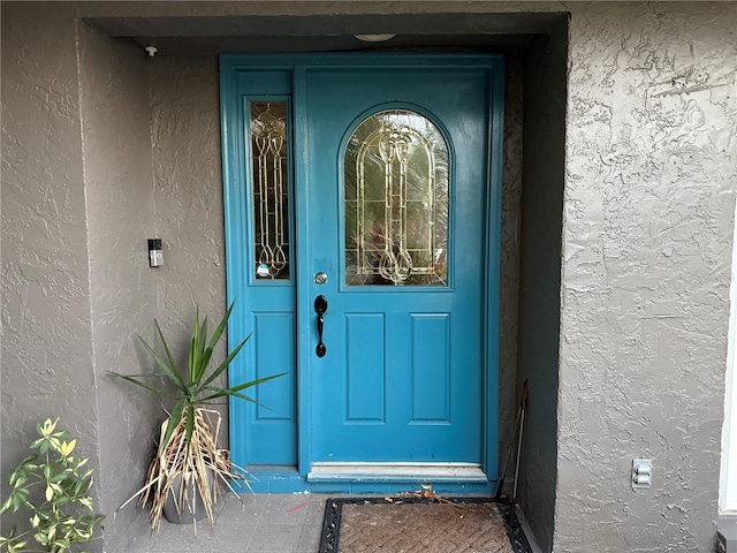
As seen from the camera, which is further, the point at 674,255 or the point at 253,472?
the point at 253,472

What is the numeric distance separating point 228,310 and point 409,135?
128cm

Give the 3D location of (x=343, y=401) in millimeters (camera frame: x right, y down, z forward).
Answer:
(-134, 677, 2539)

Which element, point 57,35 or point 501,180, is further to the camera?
point 501,180

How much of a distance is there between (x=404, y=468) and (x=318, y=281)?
1.10m

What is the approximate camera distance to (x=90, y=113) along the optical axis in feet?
6.08

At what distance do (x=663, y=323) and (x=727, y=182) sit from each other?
589 millimetres

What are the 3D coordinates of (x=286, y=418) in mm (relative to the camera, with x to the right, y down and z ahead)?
(-448, 774, 2551)

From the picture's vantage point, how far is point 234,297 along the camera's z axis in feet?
8.02

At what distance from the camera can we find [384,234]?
247 centimetres

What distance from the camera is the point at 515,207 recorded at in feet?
7.82

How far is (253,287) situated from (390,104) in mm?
1185

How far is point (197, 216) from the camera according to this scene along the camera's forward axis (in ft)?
7.91

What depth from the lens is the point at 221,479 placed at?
8.16ft

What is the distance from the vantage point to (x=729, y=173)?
5.92 feet

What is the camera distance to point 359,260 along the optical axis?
2484mm

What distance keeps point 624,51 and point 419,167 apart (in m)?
1.00

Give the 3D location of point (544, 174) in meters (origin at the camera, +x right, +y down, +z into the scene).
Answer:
(0.78, -0.45, 2.07)

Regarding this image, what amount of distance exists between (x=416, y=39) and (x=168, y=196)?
1.45m

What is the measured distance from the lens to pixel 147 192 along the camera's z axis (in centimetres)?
234

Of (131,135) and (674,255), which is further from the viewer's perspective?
(131,135)
